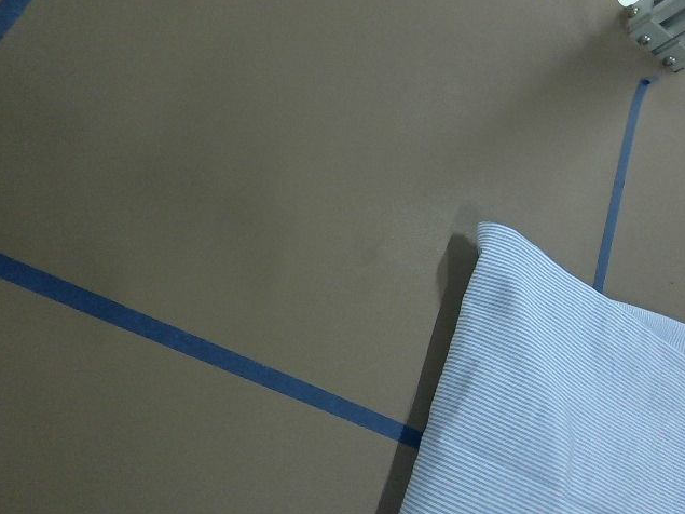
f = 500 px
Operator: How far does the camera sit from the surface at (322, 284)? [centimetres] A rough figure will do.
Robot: 28 centimetres.
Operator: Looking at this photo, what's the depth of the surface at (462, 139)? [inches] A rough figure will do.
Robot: 13 inches.
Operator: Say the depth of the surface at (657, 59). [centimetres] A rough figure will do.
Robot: 44 centimetres.
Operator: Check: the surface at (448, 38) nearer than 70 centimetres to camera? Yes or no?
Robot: Yes.
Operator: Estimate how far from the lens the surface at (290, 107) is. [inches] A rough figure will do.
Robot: 12 inches.
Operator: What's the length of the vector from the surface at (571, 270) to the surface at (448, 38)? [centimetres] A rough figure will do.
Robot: 19 centimetres.
